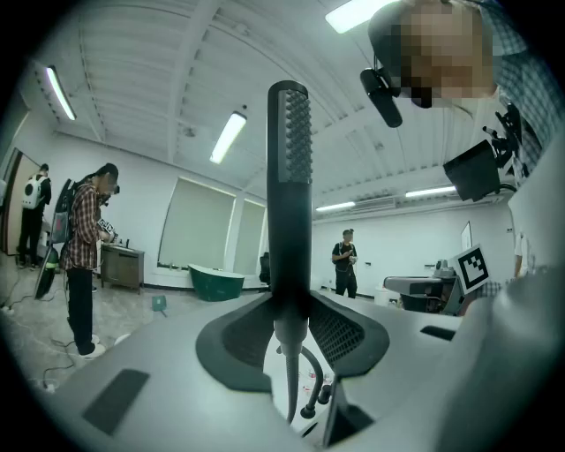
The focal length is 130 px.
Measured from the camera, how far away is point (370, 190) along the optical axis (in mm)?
2688

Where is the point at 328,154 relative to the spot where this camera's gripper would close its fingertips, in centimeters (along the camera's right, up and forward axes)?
(76.8, 133.2, 205.3)

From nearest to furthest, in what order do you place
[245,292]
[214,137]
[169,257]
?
[214,137] → [169,257] → [245,292]

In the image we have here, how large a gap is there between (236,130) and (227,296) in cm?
298.6

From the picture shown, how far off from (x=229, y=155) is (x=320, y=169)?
1892 millimetres

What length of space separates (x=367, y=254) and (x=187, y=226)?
4.986 m

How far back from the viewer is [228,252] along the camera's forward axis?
3.220 meters

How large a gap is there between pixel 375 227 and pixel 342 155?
2634 mm

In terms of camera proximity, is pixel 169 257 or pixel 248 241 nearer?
pixel 169 257

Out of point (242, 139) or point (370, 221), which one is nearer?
point (242, 139)

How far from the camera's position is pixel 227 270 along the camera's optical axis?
313.9 centimetres

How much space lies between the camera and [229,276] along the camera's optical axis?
8.430 feet

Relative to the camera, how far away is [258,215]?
399.3cm

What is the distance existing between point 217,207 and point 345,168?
10.338 ft

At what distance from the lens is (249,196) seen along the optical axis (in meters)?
3.784

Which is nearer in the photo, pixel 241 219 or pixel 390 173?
pixel 390 173

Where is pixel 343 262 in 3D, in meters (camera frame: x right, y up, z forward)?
(1.239, -0.798, 2.646)

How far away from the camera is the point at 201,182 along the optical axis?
2903 mm

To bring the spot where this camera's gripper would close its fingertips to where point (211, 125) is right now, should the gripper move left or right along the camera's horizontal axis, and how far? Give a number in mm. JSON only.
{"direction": "left", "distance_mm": 1176}

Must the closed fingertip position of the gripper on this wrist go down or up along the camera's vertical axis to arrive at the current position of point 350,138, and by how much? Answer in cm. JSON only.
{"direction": "up", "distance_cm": 140.9}

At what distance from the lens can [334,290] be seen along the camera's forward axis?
424.0 cm

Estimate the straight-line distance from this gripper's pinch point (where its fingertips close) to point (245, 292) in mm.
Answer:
3690

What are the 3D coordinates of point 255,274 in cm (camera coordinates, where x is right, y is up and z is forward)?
(-88.1, -144.4, 374.0)

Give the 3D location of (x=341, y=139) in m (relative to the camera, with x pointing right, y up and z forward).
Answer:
(0.880, 1.352, 1.809)

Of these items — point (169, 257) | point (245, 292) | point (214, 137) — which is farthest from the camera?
point (245, 292)

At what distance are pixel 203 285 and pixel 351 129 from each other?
357.0 centimetres

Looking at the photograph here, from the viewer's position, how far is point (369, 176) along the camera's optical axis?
2529mm
